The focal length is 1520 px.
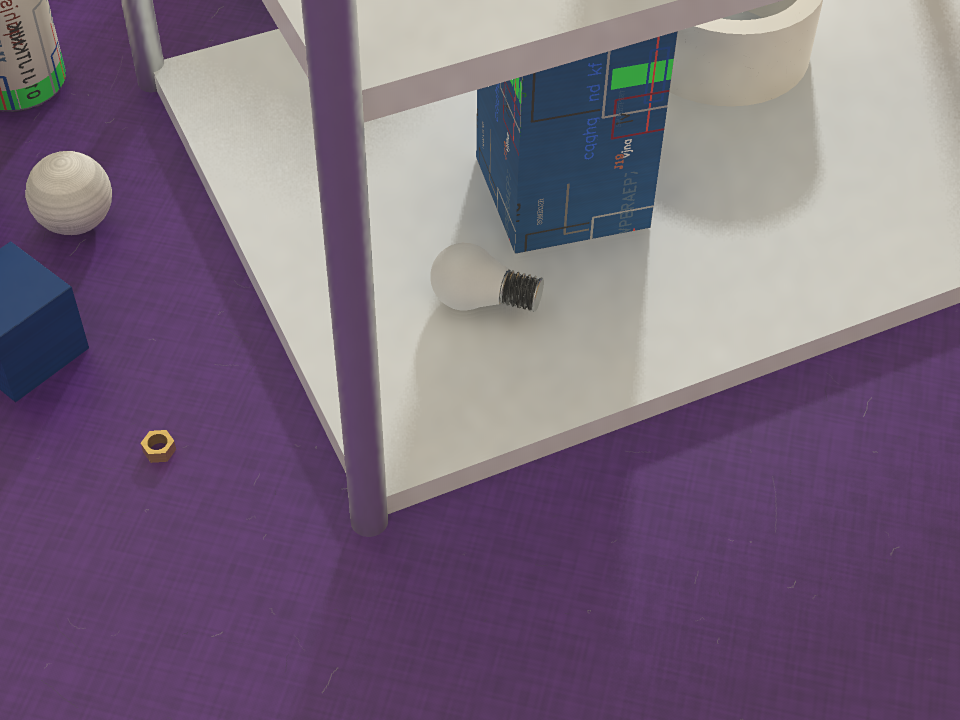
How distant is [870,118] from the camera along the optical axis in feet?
2.661

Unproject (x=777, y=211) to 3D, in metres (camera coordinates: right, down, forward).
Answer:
(0.149, -0.075, 0.765)

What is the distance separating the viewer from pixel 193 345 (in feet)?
2.368

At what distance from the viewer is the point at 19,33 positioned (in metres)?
0.787

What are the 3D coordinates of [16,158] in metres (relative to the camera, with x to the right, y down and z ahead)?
(-0.244, -0.106, 0.803)

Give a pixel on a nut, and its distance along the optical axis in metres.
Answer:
(157, 439), 0.682 metres

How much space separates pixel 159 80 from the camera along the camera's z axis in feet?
2.703

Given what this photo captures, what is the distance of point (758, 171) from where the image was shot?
0.784 meters

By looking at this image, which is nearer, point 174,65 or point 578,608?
point 578,608

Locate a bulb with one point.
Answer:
[481, 280]

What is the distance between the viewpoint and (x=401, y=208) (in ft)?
2.504

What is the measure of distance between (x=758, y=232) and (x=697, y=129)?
7.9cm

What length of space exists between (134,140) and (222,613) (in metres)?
0.298

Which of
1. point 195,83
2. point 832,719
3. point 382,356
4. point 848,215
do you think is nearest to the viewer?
point 832,719

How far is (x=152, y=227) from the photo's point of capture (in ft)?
2.531

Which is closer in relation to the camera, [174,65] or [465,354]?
[465,354]

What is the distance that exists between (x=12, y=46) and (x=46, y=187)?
10.1cm

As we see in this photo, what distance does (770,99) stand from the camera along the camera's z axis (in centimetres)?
81.9

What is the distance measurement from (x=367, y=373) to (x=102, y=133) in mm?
319
